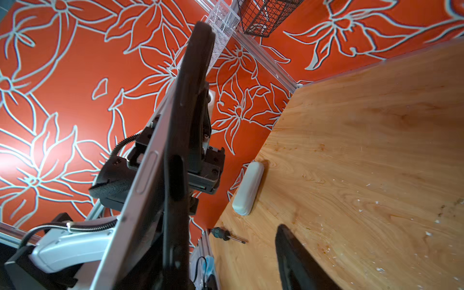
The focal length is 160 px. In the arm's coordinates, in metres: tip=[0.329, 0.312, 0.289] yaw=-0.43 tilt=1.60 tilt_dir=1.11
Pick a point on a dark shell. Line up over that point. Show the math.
Dark shell: pixel (181, 120)
Spot straight below the gripper: below the picture
Offset right in the picture ≈ 0.035 m
Offset up in the picture ≈ 0.008 m
Picture right, in the arm's axes = (cos(yaw), sin(yaw)) = (cos(-0.43), sin(-0.43)) = (0.909, -0.417)
Picture up, in the arm's axes = (-sin(yaw), cos(yaw)) = (0.417, 0.909)
Move = offset right * picture right + offset up * picture up = 0.035 * (0.909, -0.417) + 0.008 * (0.417, 0.909) = (0.035, -0.007) m
Goal = tip + move = (0.329, 0.312) + (0.035, -0.007) = (0.364, 0.305) m
Length of the move = sqrt(0.035^2 + (-0.007)^2) = 0.036 m
Lined up before the move (within 0.02 m)? 0.036 >= 0.02, so no
